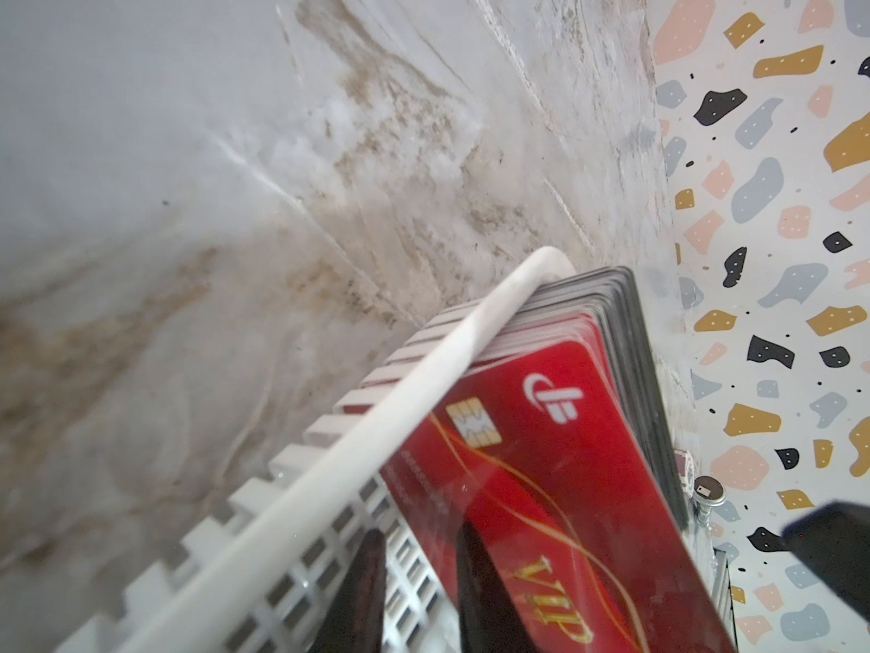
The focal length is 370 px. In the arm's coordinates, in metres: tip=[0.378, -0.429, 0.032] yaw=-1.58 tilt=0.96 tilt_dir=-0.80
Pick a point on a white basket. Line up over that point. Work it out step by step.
White basket: pixel (269, 615)
Spot straight below the gripper: (414, 544)
Error right in the image ≈ -0.035 m
Error up in the image ≈ -0.007 m
Image right, in the arm's axes = (cos(yaw), sin(yaw)) = (cos(-1.58), sin(-1.58)) = (-0.009, -1.000)
Image up, in the arm's axes = (-sin(yaw), cos(yaw)) = (1.000, -0.009)
Move = error right · image right + error up · image up = -0.035 · (-0.009, -1.000) + (-0.007) · (1.000, -0.009) = (-0.007, 0.035) m
Target = tip + move = (0.378, -0.429) + (-0.007, 0.035) = (0.371, -0.394) m
Distance to move = √((-0.007)² + 0.035²) = 0.036 m
Lined up to begin with (within 0.02 m)? 0.036 ≥ 0.02, so no
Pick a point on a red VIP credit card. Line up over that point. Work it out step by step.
Red VIP credit card: pixel (523, 454)
Spot straight below the gripper: (414, 544)
Error right in the image ≈ -0.002 m
Error up in the image ≈ 0.025 m
Image right, in the arm's axes = (cos(yaw), sin(yaw)) = (cos(-1.58), sin(-1.58)) = (-0.009, -1.000)
Image up, in the arm's axes = (-sin(yaw), cos(yaw)) = (1.000, -0.009)
Move = error right · image right + error up · image up = -0.002 · (-0.009, -1.000) + 0.025 · (1.000, -0.009) = (0.025, 0.002) m
Target = tip + move = (0.378, -0.429) + (0.025, 0.002) = (0.403, -0.427) m
Distance to move = √(0.025² + 0.002²) = 0.025 m
Lined up to begin with (within 0.02 m)? 0.025 ≥ 0.02, so no
